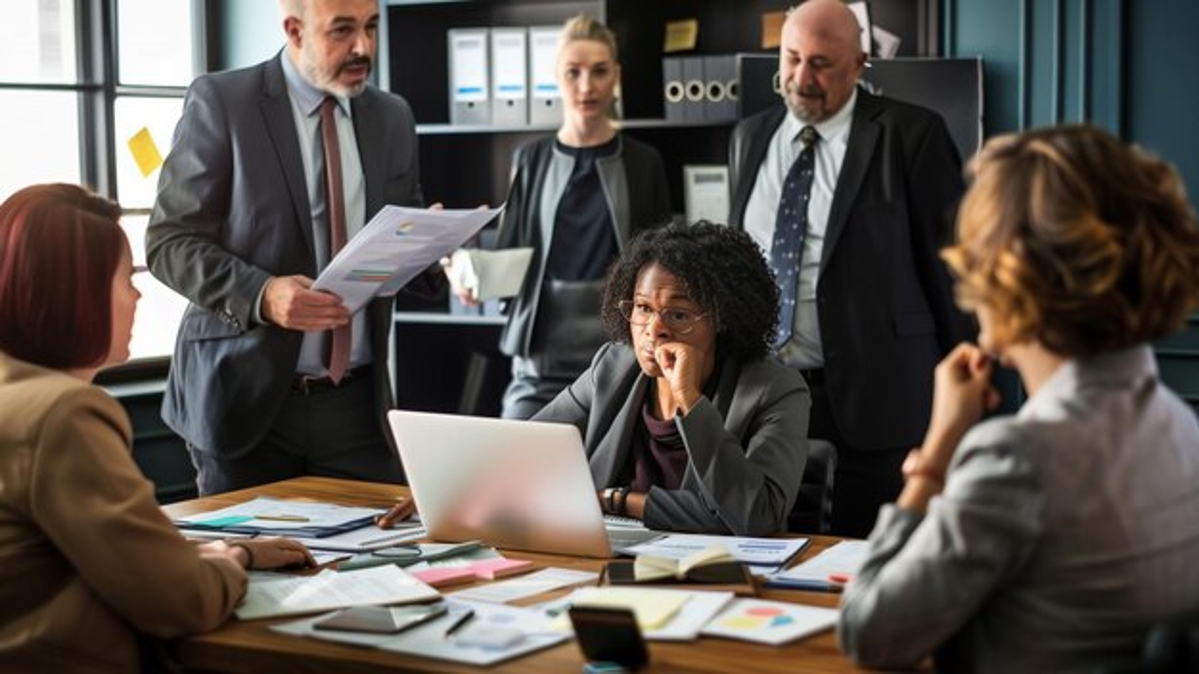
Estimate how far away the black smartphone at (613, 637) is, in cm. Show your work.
Edges: (569, 607), (648, 663)
Actual size parallel to the image plane ≈ 11.0 cm
Apparent size = √((648 − 569)² + (663 − 607)²) = 97 px
Focal length ≈ 1580 px
Depth = focal length × actual size ÷ apparent size = 1580 × 11.0 ÷ 97 = 179.2 cm
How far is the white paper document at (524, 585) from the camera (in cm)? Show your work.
Edges: (449, 597), (598, 575)
Actual size parallel to the image plane ≈ 21.2 cm
Apparent size = √((598 − 449)² + (597 − 575)²) = 151 px
Depth = focal length × actual size ÷ apparent size = 1580 × 21.2 ÷ 151 = 221.8 cm
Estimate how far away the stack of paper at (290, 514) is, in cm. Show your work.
Edges: (174, 522), (381, 510)
Actual size parallel to the image plane ≈ 35.3 cm
Apparent size = √((381 − 174)² + (522 − 510)²) = 207 px
Depth = focal length × actual size ÷ apparent size = 1580 × 35.3 ÷ 207 = 269.4 cm
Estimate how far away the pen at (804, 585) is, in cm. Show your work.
Edges: (765, 583), (843, 587)
Actual size parallel to the image plane ≈ 10.8 cm
Apparent size = √((843 − 765)² + (587 − 583)²) = 78 px
Depth = focal length × actual size ÷ apparent size = 1580 × 10.8 ÷ 78 = 218.8 cm
